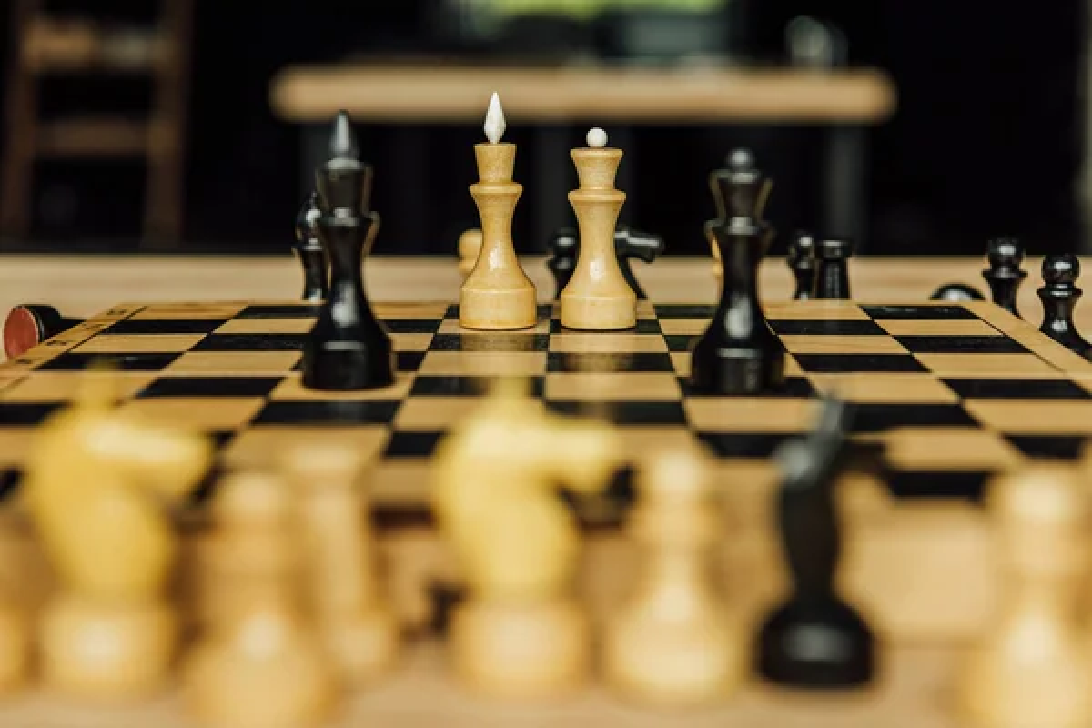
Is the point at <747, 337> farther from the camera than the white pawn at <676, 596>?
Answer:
yes
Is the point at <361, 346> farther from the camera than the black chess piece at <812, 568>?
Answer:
yes
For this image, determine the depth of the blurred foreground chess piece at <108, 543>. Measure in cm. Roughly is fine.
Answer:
49 cm
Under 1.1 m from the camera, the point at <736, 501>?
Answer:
yes
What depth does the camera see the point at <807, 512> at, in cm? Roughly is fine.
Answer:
48 cm
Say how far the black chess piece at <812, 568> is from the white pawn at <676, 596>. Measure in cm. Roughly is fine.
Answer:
3 cm
